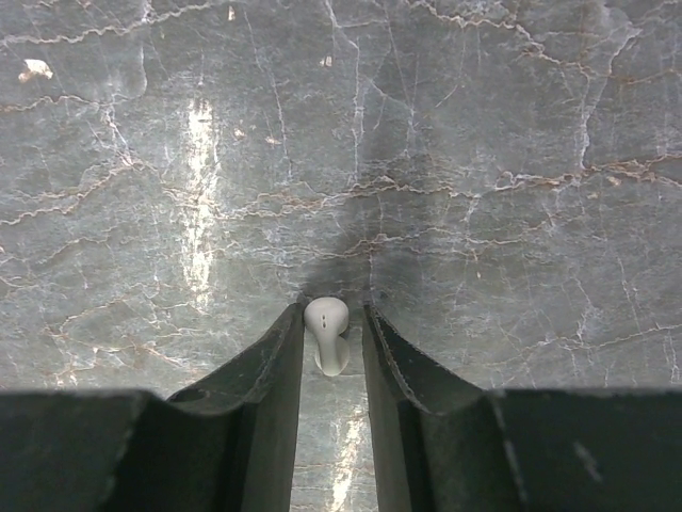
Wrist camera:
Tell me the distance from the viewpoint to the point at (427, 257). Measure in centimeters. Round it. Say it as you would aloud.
fourteen centimetres
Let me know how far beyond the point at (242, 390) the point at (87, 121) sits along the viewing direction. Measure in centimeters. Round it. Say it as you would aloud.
six centimetres
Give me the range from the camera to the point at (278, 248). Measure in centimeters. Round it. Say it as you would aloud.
fourteen centimetres
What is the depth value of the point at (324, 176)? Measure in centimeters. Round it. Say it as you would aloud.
fourteen centimetres
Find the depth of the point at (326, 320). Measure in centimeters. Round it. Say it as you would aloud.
fifteen centimetres
